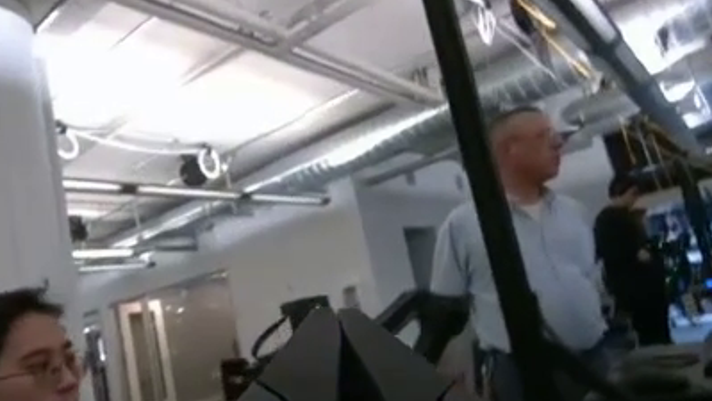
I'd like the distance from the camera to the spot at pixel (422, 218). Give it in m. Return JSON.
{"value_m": 6.12}

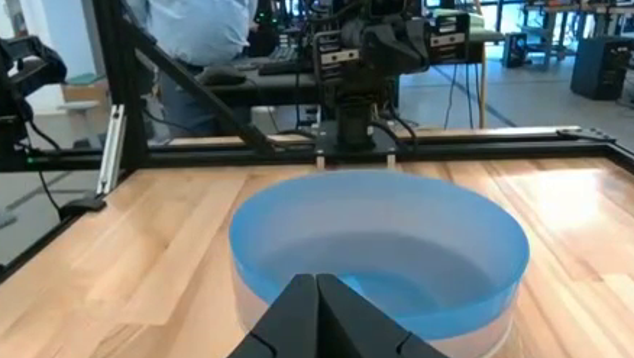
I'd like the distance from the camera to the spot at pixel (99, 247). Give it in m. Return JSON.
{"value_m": 0.50}

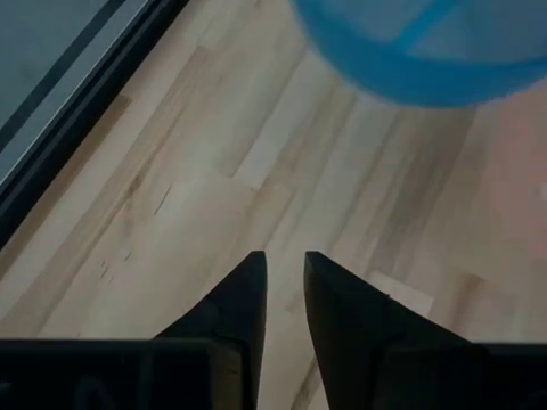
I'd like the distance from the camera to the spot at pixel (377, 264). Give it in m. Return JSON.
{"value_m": 0.25}

